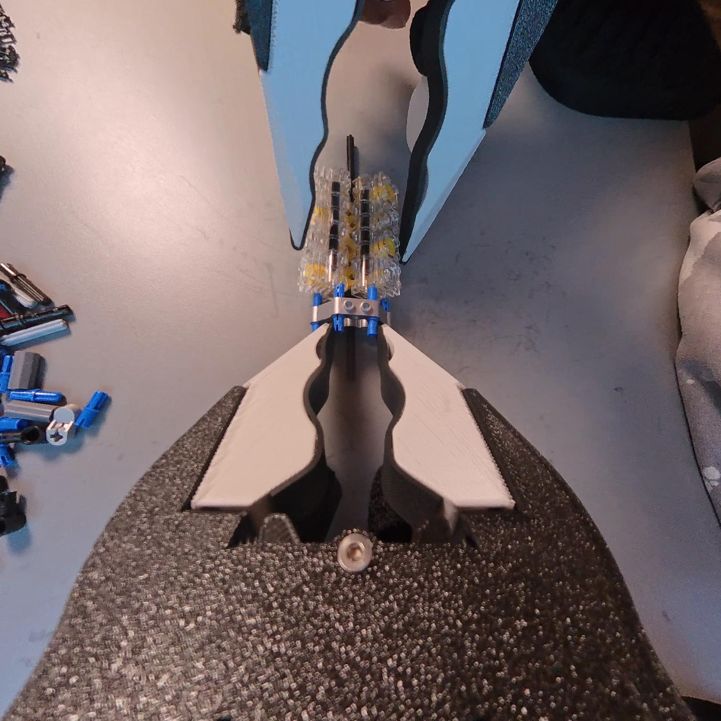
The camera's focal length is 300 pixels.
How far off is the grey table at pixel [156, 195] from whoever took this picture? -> 16.0 cm.
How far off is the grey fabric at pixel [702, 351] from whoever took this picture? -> 18.1 cm.
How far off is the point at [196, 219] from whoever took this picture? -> 16.2 cm.
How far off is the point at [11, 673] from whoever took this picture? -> 11.2 cm.
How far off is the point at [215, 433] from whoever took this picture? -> 7.9 cm.
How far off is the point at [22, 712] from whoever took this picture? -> 4.0 cm.
